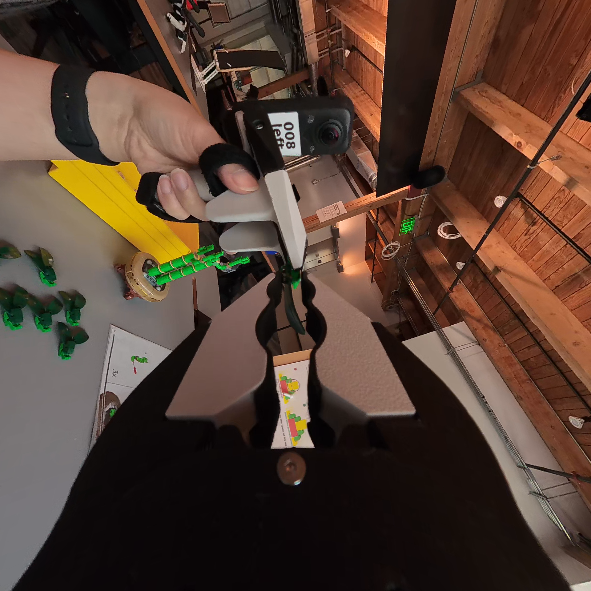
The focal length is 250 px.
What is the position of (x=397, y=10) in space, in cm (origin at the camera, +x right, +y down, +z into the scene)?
(84.4, -236.1, 205.1)

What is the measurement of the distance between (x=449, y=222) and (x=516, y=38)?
72.04 inches

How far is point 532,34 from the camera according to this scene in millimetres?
2079

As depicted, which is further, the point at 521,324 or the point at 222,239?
the point at 521,324

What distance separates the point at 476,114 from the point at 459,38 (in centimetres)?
67.2

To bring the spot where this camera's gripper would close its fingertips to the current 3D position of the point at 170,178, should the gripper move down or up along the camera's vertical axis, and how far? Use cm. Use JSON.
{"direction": "up", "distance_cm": 7.8}

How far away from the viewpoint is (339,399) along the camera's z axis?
68 millimetres

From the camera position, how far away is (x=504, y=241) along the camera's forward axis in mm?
3072

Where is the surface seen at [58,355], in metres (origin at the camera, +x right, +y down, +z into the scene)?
(-0.315, 0.080, 0.331)

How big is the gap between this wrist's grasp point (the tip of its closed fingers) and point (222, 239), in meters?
0.08

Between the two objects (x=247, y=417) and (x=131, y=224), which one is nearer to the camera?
(x=247, y=417)

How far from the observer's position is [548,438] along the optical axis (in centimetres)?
314.6

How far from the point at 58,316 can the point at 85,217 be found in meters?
0.21

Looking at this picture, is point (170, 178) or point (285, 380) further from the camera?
point (285, 380)

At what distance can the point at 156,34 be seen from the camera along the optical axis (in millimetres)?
1130

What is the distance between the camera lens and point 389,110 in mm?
2693

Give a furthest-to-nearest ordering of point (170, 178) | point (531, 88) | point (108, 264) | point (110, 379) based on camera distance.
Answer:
point (531, 88)
point (108, 264)
point (110, 379)
point (170, 178)

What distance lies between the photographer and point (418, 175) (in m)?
3.35

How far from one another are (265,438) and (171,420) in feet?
1.69

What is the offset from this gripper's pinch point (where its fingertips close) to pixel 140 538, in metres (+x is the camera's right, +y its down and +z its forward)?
(-0.024, 0.054, -0.112)

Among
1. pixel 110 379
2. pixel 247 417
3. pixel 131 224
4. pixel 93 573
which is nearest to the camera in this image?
pixel 93 573

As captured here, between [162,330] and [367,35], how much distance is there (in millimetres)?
5306

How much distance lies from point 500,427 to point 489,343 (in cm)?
116.7

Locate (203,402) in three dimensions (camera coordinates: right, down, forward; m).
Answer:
(-0.025, 0.029, 0.067)

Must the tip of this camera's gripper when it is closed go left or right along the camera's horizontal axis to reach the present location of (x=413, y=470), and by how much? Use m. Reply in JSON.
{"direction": "right", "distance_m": 0.025}

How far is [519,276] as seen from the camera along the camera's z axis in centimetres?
285.3

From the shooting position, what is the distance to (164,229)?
0.53 m
